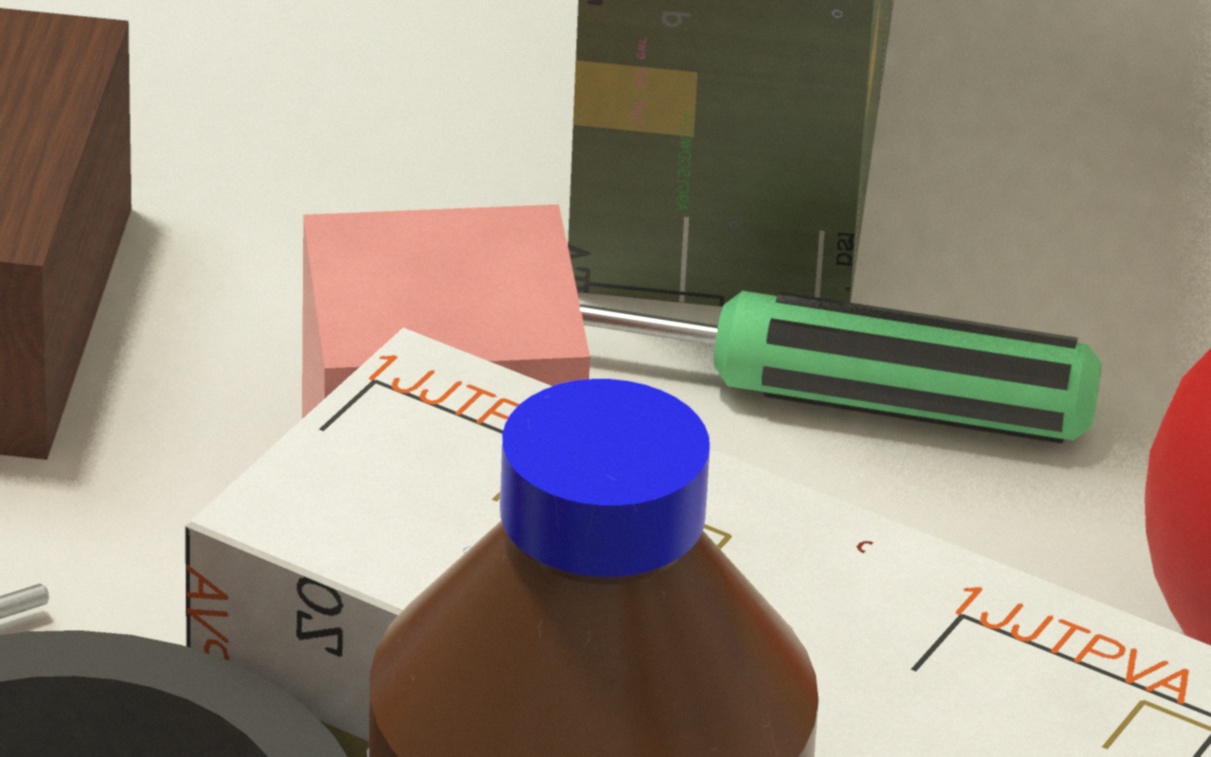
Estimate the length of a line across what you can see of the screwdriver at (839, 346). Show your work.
Real size: about 2.0 cm
Opposite edges: (830, 406), (846, 302)
Size in pixels = sqrt((846 - 830)^2 + (406 - 302)^2) = 105 px
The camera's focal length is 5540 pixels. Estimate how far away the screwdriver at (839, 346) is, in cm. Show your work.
Depth = focal length * real size / size in pixels = 5540 * 2.0 / 105 = 105.5 cm
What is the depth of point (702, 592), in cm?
80.4
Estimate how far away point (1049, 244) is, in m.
1.103
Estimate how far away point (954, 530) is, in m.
1.028
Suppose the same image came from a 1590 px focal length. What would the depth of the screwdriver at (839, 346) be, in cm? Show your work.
Depth = focal length * real size / size in pixels = 1590 * 2.0 / 105 = 30.3 cm
